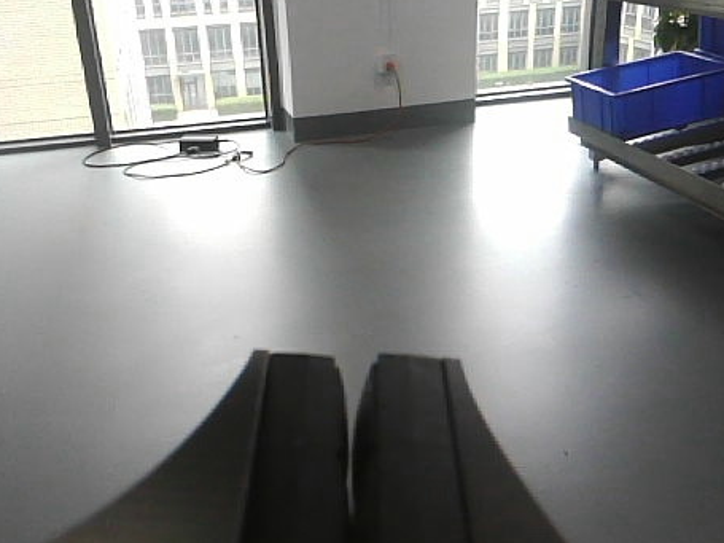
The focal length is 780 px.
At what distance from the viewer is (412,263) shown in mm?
2274

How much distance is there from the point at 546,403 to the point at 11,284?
5.031ft

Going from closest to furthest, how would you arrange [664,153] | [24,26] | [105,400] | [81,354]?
[105,400] < [81,354] < [664,153] < [24,26]

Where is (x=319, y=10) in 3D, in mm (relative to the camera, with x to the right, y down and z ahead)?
(-181, -1109, 3296)

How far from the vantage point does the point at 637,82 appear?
2.829 metres

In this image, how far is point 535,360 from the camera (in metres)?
1.796

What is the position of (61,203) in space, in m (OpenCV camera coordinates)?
(-1.117, -0.255, 2.886)

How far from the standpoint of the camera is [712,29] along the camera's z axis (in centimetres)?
273.7

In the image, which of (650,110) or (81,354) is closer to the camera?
(81,354)

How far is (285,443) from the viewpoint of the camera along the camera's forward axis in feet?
0.330

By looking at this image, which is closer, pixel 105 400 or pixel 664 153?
pixel 105 400

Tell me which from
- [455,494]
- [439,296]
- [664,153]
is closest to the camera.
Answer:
[455,494]

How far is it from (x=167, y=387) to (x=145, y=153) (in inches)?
75.53

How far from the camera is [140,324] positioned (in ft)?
6.598

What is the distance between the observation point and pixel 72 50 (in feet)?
11.334

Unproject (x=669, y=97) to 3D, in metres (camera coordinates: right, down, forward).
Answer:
(0.979, -0.556, 2.546)

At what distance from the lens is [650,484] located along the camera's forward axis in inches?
56.00

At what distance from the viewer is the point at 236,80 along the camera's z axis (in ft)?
12.057

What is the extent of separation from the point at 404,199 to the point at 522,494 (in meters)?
2.688

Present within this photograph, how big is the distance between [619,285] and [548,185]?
79.5 centimetres

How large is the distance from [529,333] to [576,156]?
1.414 meters

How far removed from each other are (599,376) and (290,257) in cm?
99.3

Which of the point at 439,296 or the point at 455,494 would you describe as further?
the point at 439,296
